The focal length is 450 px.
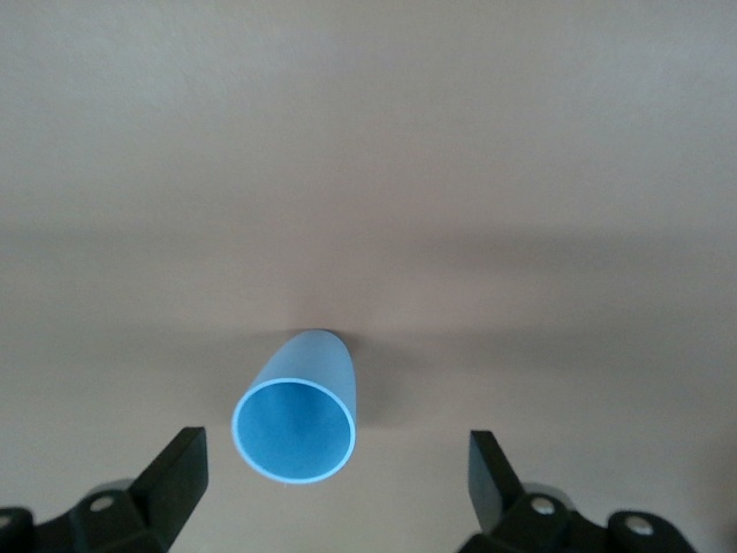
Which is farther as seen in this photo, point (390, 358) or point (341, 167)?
point (390, 358)

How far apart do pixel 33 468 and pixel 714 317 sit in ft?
2.052

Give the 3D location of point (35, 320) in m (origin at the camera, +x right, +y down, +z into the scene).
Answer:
(-0.286, 0.036, 0.375)

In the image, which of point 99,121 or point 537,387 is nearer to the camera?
point 99,121

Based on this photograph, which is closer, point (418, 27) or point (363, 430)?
point (418, 27)

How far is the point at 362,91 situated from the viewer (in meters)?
0.318

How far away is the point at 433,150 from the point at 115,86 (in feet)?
0.772

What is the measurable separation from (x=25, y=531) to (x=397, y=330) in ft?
0.954

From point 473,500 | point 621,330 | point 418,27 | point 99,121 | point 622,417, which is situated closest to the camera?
point 473,500

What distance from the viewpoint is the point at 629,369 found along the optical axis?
0.380 m

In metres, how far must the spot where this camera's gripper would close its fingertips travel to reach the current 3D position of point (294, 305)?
0.214

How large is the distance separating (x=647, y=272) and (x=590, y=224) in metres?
0.065

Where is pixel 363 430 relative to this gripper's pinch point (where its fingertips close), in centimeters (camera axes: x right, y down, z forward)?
(0.4, 7.8, 23.9)

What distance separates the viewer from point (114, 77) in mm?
317

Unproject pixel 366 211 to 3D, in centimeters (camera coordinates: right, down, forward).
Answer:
(-0.3, -5.1, 34.4)

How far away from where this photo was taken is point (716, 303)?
1.187ft

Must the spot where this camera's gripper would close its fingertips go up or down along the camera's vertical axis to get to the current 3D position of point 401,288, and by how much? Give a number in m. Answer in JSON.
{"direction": "up", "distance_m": 0.051}

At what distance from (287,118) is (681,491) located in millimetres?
485

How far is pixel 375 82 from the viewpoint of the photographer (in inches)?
12.44

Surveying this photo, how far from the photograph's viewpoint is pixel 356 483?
42.0cm

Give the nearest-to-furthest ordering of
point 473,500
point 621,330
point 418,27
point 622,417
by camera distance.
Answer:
point 473,500 < point 418,27 < point 621,330 < point 622,417

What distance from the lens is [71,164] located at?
1.102 feet

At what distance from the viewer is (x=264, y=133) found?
1.074ft

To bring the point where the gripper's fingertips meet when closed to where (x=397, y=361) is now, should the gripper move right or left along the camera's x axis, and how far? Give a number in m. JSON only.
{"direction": "right", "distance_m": 0.033}

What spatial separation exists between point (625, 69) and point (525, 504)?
12.64 inches

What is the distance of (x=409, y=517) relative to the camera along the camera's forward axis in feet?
1.416

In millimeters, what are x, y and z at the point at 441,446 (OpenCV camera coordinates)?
(64, 154, 406)
